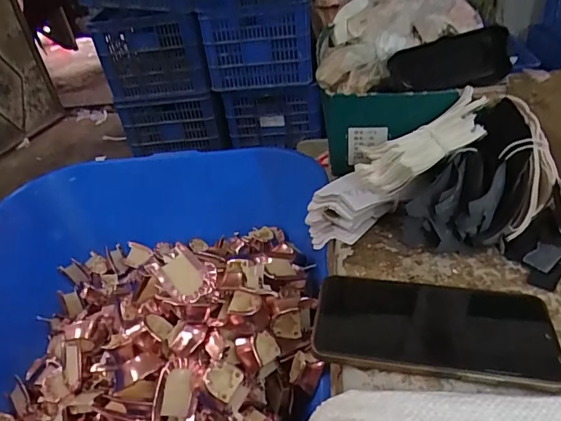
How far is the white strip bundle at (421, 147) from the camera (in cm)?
42.4
